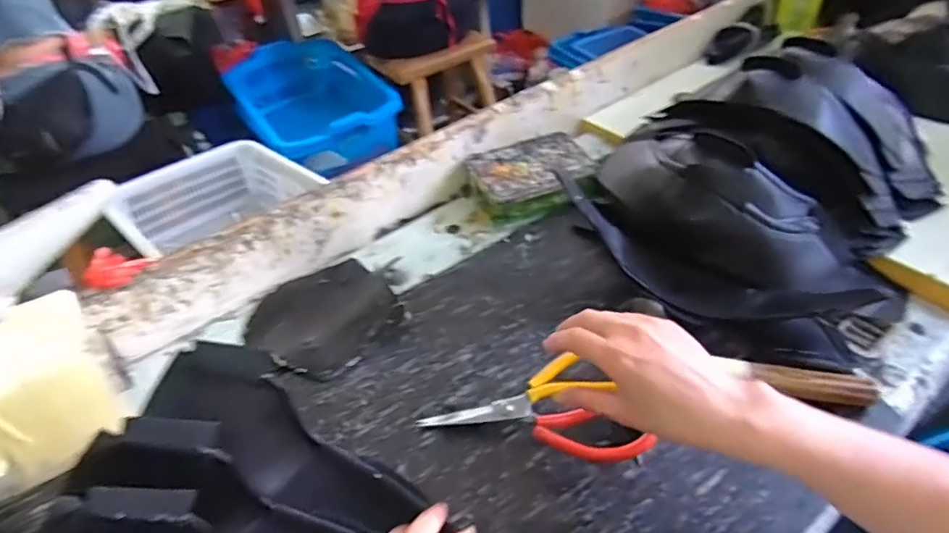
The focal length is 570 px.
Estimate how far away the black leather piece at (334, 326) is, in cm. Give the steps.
Opposite edges: (266, 352), (384, 271)
Physical size ≈ 15.4 cm
Apparent size = √((384 - 266)² + (352 - 271)²) = 143 px
Depth = focal length × physical size / apparent size = 570 × 15.4 / 143 = 61.4 cm
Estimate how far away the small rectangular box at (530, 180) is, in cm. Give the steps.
Opposite edges: (473, 192), (595, 159)
Physical size ≈ 17.0 cm
Apparent size = √((595 - 473)² + (192 - 159)²) = 126 px
Depth = focal length × physical size / apparent size = 570 × 17.0 / 126 = 76.9 cm
